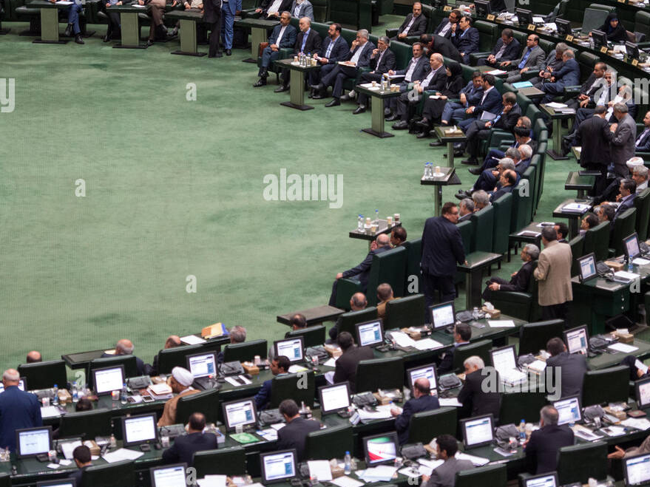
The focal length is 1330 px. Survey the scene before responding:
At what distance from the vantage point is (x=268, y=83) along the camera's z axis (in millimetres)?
24195

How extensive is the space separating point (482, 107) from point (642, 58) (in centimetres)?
314

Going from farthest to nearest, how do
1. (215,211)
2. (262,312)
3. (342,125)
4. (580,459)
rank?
(342,125), (215,211), (262,312), (580,459)

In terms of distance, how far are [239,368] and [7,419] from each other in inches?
97.7

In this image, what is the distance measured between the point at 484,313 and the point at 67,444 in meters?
5.00

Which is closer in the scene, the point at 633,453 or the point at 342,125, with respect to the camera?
the point at 633,453

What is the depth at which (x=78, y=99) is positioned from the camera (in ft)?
75.1

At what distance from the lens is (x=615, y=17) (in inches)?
897

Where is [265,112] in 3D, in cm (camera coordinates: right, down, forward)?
(-100, -222, 2253)

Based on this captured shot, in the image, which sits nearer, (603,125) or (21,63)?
(603,125)

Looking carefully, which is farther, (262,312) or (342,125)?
(342,125)

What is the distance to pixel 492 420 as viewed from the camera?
1178 centimetres

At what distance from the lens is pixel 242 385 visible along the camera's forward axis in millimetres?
12987

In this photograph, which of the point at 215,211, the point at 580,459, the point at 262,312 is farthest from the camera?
the point at 215,211

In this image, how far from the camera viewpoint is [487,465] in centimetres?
1068

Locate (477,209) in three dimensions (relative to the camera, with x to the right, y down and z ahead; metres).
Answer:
(1.87, -0.42, 16.34)

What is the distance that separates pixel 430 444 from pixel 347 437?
745 millimetres

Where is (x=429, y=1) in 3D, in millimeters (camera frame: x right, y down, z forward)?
(2103, -4878, 26796)

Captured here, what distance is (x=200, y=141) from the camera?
20949 mm

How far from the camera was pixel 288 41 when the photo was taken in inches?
948

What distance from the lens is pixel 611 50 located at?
22254 millimetres

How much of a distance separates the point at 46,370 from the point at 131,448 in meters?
1.55

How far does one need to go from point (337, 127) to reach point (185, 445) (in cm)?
1133
